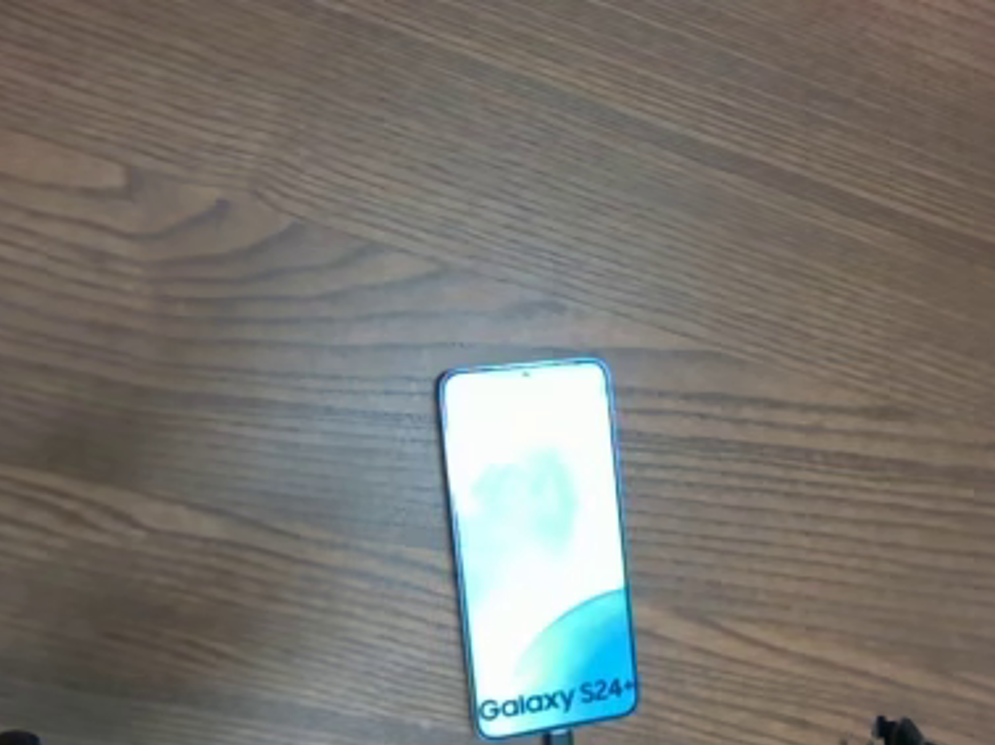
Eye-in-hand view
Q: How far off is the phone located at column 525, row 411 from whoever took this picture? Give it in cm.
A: About 36.1 cm.
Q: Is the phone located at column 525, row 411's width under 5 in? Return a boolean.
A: true
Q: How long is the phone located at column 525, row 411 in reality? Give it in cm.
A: Around 15.5 cm long.
